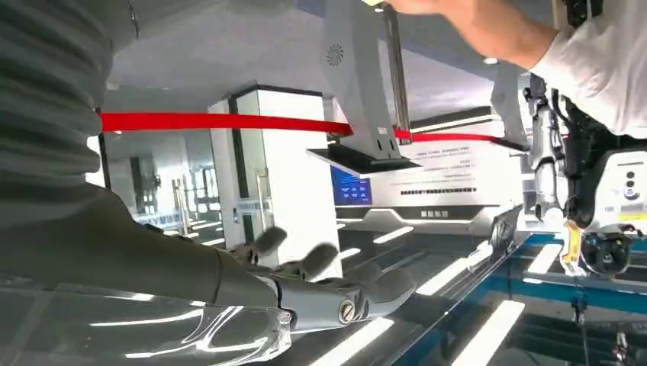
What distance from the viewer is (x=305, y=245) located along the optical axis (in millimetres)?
3648

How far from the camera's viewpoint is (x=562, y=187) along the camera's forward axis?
170.2cm

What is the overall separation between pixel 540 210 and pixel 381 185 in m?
6.861

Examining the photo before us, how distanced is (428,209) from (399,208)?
75.0 centimetres

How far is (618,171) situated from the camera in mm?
1511

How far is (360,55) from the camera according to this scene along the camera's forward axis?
4.439ft

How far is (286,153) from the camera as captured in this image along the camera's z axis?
3.506 m

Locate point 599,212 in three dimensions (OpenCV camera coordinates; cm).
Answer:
(131.5, 12.6, 155.7)

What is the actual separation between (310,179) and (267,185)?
598 millimetres

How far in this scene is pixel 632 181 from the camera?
150.0cm

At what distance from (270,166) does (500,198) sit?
5.511 metres

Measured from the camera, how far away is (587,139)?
1.605 m

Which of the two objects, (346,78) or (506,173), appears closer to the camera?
(346,78)

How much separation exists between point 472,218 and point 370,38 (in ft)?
21.958

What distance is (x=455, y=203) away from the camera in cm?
740.8

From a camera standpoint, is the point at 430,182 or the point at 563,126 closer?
the point at 563,126

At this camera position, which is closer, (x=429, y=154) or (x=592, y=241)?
(x=592, y=241)

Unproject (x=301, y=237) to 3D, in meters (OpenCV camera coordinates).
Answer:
(-0.235, 0.565, 3.612)

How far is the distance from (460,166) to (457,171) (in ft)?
0.439

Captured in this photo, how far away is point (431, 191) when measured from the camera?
773.3cm

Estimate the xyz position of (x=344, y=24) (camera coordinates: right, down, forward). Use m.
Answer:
(0.087, -0.659, 1.345)
